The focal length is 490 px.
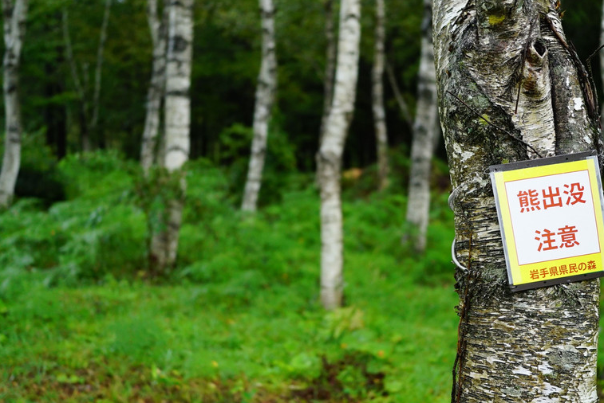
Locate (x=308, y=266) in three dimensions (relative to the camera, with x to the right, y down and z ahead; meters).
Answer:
(0.11, 1.00, 7.58)

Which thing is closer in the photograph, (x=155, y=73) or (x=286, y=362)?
(x=286, y=362)

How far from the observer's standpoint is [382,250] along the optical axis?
938 cm

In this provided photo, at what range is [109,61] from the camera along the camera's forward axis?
73.5 feet

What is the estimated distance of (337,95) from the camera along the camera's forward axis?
6087 millimetres

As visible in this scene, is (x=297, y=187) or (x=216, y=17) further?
(x=216, y=17)

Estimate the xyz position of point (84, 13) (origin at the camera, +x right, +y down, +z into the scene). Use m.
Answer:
(-8.93, -7.76, 20.52)

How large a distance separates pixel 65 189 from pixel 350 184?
8265mm

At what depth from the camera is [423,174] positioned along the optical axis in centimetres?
942

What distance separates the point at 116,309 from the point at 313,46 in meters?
15.1

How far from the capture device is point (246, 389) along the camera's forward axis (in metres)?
4.17

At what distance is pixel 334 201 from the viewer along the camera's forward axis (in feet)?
19.7

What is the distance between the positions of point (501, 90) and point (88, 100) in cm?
2450

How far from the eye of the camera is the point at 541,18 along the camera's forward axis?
65.8 inches

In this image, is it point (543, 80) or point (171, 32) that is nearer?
point (543, 80)

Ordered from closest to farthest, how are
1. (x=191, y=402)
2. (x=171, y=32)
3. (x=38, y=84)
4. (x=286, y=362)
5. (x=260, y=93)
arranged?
(x=191, y=402) → (x=286, y=362) → (x=171, y=32) → (x=260, y=93) → (x=38, y=84)

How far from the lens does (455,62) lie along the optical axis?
1.74m

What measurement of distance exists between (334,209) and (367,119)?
18285 millimetres

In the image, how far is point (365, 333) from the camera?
197 inches

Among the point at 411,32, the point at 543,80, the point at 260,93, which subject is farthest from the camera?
the point at 411,32

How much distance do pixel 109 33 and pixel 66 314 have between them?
20.0 metres

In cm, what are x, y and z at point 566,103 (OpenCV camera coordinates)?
(93, -35, 169)

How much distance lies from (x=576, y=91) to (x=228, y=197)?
10837mm
